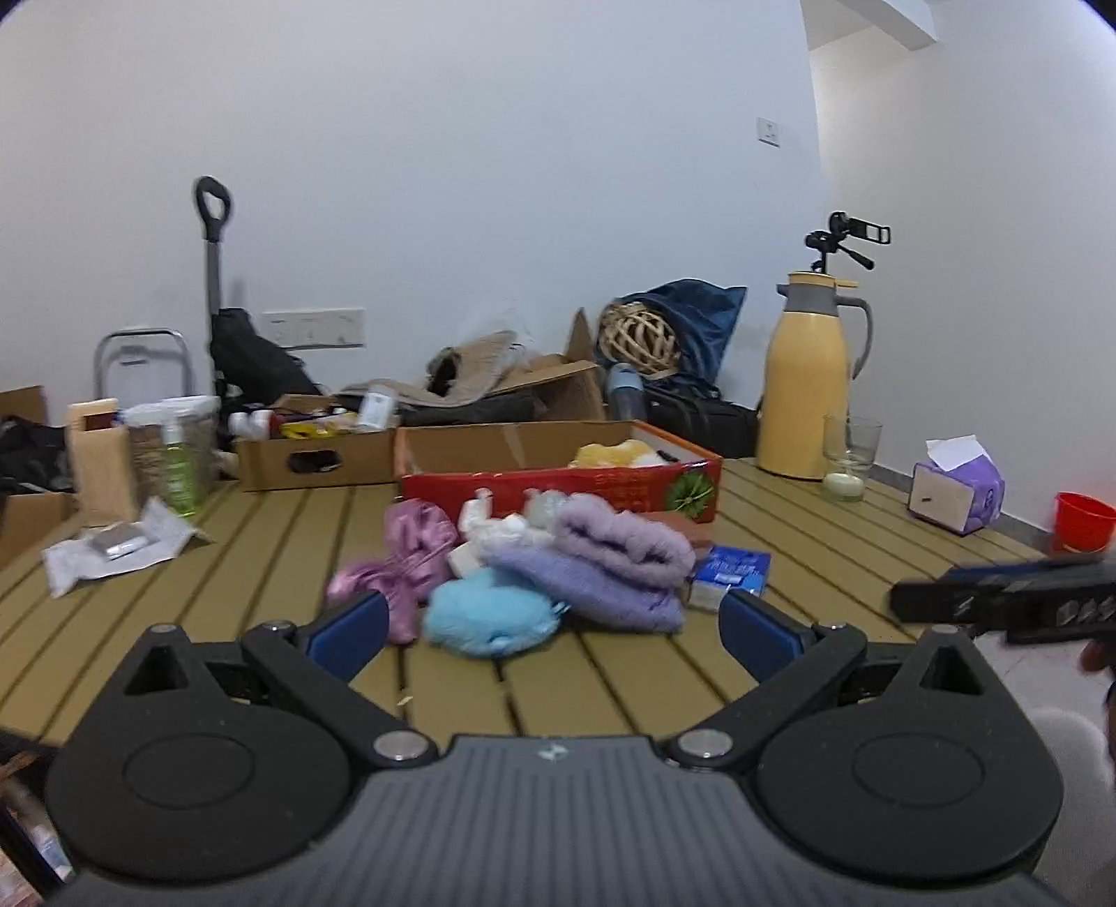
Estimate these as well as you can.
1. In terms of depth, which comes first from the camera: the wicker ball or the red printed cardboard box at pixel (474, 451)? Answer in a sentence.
The red printed cardboard box is the nearer one.
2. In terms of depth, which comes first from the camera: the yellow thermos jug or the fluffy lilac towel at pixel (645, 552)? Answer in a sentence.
The fluffy lilac towel is the nearer one.
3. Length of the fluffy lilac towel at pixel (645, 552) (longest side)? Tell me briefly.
101 millimeters, roughly.
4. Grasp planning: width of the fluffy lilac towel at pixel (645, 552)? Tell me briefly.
Best guess: 44 millimeters.
